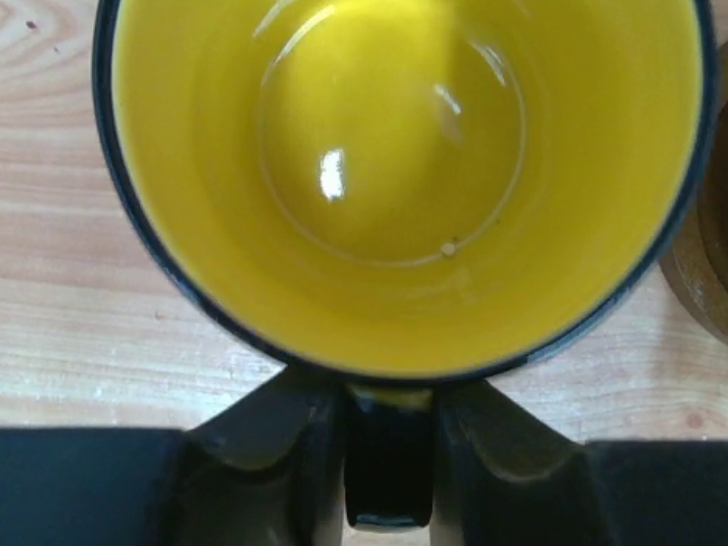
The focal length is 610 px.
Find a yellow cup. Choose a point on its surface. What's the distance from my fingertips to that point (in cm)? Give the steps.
Where the fingertips would meet: at (386, 336), depth ≈ 14.9 cm
Yellow cup: at (405, 111), depth ≈ 13.8 cm
Forward = object depth − fingertip depth = 13.8 − 14.9 = -1.1 cm
Right of the fingertips ≈ 0.4 cm
Down from the fingertips ≈ -5.2 cm
Distance = √(forward² + right² + down²) = √((-1.1)² + 0.4² + (-5.2)²) = 5.3 cm
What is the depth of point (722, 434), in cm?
19.1
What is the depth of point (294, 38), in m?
0.130
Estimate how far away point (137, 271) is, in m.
0.180
